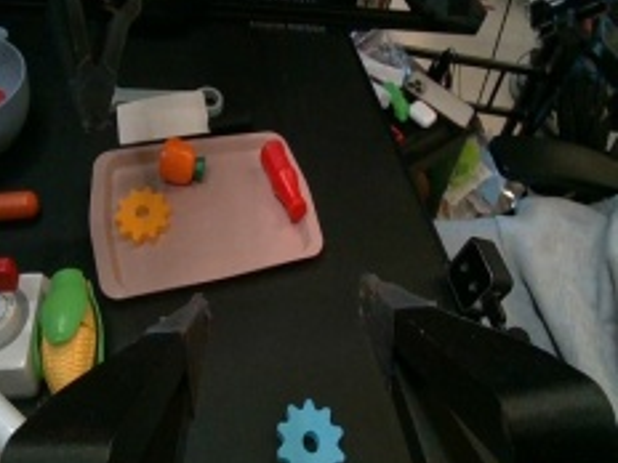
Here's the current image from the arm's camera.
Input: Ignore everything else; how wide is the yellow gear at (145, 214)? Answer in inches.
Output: Around 2.1 in.
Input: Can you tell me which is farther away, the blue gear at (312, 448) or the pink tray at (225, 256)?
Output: The pink tray.
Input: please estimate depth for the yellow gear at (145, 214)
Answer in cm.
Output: Around 43.4 cm.
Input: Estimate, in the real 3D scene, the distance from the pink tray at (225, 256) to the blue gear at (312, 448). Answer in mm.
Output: Around 165 mm.
